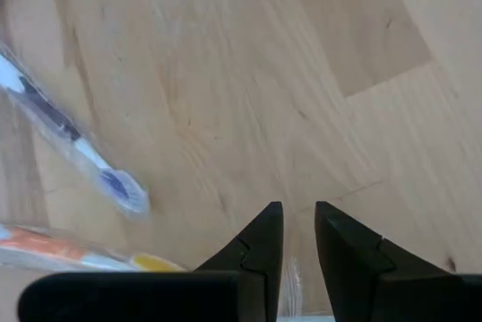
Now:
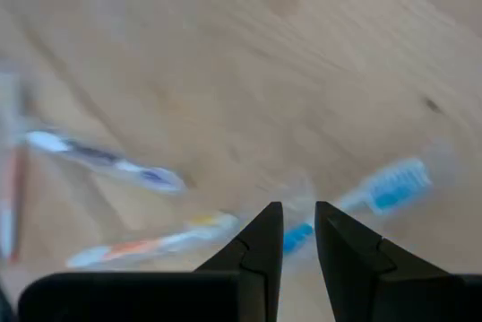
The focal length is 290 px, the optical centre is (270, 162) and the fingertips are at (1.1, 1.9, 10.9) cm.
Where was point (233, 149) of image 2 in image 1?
[222, 191]
